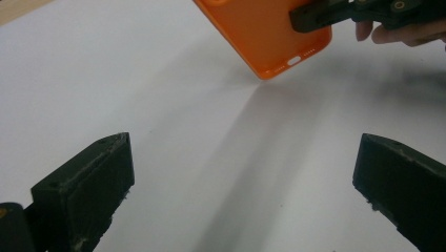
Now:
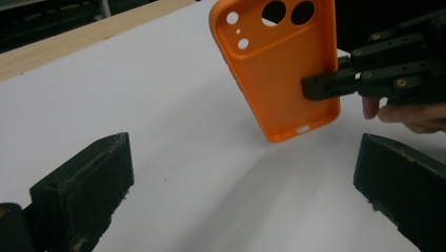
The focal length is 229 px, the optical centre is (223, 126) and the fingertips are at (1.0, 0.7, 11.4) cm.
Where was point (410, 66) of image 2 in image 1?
out of view
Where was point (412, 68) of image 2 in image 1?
out of view
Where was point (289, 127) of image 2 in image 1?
[280, 60]
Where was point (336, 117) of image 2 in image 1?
[327, 43]
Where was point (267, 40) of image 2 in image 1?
out of view
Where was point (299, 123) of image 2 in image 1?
[289, 55]
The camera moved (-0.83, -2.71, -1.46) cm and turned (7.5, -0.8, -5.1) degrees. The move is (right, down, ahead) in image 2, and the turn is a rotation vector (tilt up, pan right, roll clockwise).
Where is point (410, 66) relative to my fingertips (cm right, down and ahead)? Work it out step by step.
Match in image 1: out of view, so can't triangulate
Depth: about 16.4 cm
Right of the camera: about 13.6 cm
Down from the camera: about -4.3 cm
From the fingertips = (right, down, depth) - fingertips = (13.6, -4.3, 16.4) - (1.0, 0.7, 11.4) = (12.6, -5.0, 5.0) cm
Would closing now pinch that exact spot? no
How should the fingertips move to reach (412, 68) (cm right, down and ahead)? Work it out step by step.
Match in image 1: out of view, so can't triangulate
Depth: about 16.2 cm
Right of the camera: about 13.6 cm
Down from the camera: about -4.1 cm
From the fingertips = (right, down, depth) - fingertips = (13.6, -4.1, 16.2) - (1.0, 0.7, 11.4) = (12.6, -4.8, 4.8) cm
Would closing now pinch that exact spot? no
